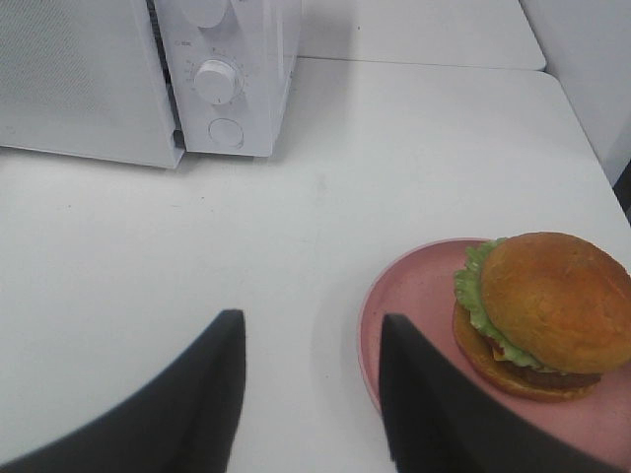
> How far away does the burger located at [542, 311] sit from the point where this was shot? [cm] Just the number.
29.9
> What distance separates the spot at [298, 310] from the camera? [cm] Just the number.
41.1
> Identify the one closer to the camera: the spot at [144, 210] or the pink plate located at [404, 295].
pink plate located at [404, 295]
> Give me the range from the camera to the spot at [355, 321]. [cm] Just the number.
40.5
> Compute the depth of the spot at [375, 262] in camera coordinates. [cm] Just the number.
44.6
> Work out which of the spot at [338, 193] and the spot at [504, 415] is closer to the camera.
spot at [504, 415]
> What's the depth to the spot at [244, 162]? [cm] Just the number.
53.7
